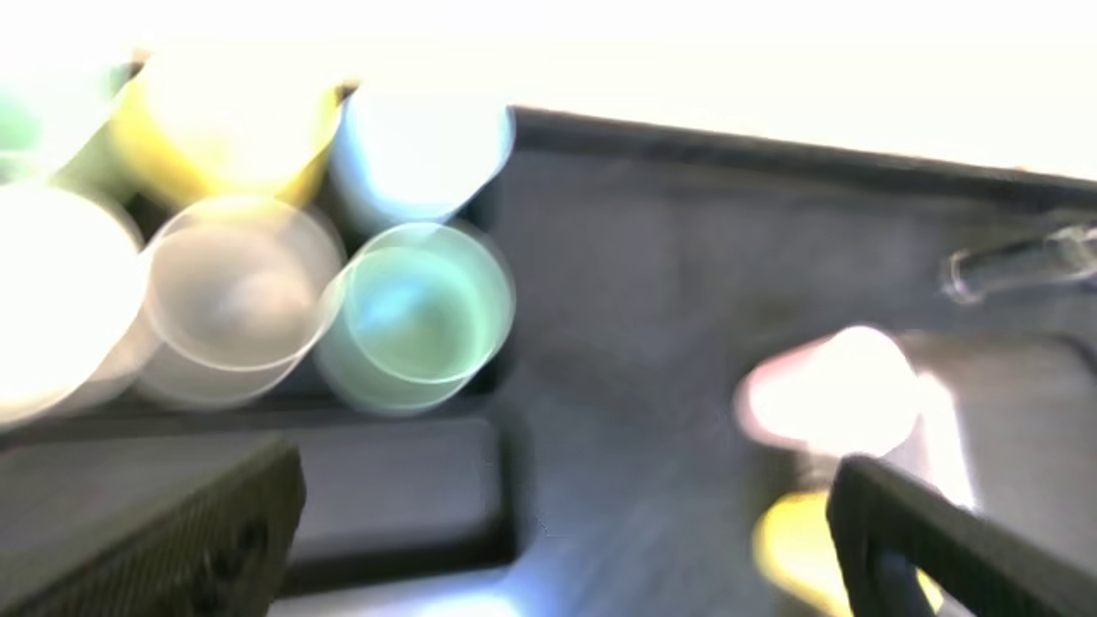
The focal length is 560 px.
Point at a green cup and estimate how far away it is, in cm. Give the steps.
Position in the image: (420, 309)
Endpoints: (353, 261), (470, 377)
Apparent size = √((470 - 353)² + (377 - 261)²) = 165 px
Real size ≈ 7.3 cm
Depth = focal length · real size / apparent size = 560 · 7.3 / 165 = 24.8 cm
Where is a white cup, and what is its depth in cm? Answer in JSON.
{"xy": [50, 300], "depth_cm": 21.5}
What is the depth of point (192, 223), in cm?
22.7
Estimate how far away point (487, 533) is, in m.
0.327
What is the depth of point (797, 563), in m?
0.365
